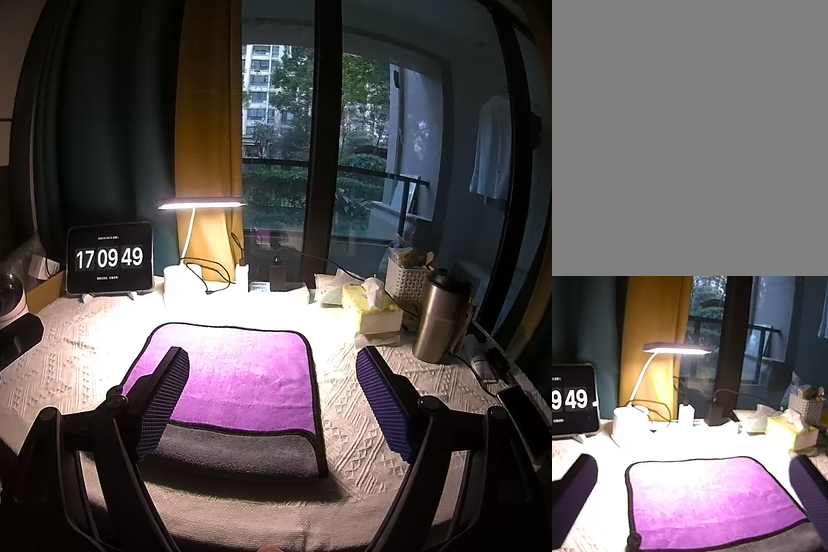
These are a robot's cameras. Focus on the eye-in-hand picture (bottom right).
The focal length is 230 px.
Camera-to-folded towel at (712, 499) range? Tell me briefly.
That's 391 millimeters.

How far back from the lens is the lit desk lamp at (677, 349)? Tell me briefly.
404 millimeters from the camera.

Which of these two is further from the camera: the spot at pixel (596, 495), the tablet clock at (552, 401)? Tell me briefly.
The more distant is the tablet clock at (552, 401).

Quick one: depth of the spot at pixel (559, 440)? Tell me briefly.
Depth: 492 millimeters.

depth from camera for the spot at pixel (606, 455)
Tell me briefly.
Somewhere near 479 millimeters.

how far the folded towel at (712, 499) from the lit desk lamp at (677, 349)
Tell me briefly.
277 millimeters or so.

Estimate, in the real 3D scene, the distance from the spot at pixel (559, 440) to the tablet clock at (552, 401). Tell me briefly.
About 96 millimeters apart.

